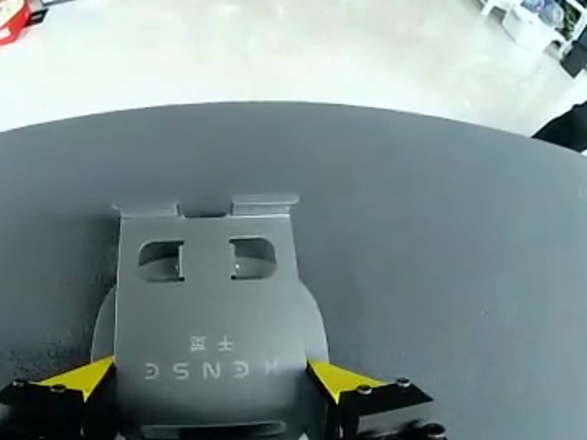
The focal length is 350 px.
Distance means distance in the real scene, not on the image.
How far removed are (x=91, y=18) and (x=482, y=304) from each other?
1790 millimetres

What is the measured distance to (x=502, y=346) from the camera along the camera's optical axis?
136 millimetres

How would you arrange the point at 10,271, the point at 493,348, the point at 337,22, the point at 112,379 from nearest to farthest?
the point at 112,379 → the point at 10,271 → the point at 493,348 → the point at 337,22

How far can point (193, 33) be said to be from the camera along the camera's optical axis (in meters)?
1.266

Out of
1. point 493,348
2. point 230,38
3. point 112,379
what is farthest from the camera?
point 230,38

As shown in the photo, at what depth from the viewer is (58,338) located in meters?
0.101

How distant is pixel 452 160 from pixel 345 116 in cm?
6.3

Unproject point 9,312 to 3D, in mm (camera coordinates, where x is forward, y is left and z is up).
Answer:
(99, 109, -36)

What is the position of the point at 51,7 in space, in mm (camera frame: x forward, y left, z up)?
(1276, 1202, 1192)

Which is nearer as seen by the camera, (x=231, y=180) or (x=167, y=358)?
(x=167, y=358)

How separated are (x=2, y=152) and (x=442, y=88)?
5.434 feet

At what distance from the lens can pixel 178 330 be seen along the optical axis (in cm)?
9.4

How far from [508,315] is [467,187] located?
68 mm

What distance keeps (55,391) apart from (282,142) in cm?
13.2

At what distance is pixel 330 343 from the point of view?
4.80 inches

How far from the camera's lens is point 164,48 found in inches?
47.10

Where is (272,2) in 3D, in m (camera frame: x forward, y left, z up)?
(1.483, 0.044, 1.071)

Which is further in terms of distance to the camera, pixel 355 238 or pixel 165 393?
pixel 355 238

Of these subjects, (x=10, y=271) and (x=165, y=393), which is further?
(x=10, y=271)

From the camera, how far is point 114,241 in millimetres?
122

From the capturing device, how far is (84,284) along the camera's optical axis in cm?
11.2

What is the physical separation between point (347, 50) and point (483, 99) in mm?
739

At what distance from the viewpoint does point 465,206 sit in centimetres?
16.3
